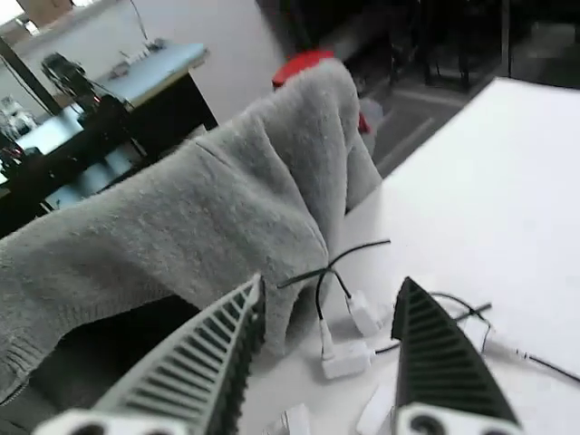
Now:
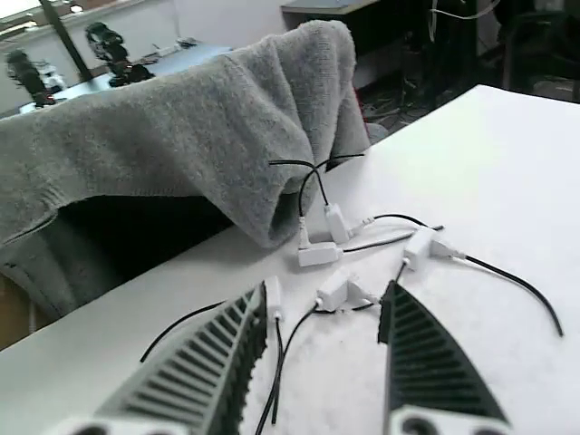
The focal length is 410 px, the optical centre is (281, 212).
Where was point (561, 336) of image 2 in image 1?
out of view
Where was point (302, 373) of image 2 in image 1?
out of view
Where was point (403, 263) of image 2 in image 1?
hidden
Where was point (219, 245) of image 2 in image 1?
hidden
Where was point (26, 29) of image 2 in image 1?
out of view
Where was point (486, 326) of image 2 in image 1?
out of view
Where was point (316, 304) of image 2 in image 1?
out of view
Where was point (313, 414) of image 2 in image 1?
out of view
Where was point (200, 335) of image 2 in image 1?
on the gripper
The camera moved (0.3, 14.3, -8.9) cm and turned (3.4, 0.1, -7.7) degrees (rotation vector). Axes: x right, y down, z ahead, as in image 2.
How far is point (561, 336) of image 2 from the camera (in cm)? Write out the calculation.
Match in image 1: out of view, so can't triangulate
Depth ≈ 35.6 cm
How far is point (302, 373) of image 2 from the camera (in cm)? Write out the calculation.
Match in image 1: out of view, so can't triangulate
Depth ≈ 38.8 cm
